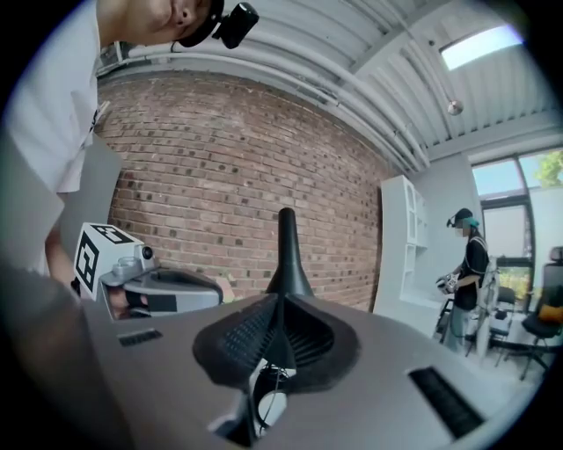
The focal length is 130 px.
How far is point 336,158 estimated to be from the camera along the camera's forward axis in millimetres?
1050

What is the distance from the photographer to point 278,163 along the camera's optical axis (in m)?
0.837

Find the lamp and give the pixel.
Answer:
[287, 250]

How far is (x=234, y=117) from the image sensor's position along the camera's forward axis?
0.735m

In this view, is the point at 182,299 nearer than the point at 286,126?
Yes

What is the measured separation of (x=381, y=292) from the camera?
1.050 metres

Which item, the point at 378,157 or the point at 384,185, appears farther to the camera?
the point at 378,157

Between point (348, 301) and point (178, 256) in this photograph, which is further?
point (348, 301)

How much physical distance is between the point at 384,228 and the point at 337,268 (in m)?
0.687

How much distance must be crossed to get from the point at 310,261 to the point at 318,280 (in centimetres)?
16.8

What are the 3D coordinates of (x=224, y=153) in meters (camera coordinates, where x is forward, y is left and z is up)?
(0.708, 0.347, 0.449)

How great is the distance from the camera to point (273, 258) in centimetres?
78.9

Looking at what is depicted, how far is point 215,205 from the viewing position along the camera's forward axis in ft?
2.234

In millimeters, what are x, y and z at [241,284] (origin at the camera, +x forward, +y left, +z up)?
(711, 233, -329)

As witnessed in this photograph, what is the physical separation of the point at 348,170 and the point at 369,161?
1.514 feet

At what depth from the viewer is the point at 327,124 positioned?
105.7 cm

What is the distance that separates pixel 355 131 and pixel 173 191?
6.047 feet

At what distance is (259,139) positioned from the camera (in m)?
0.796
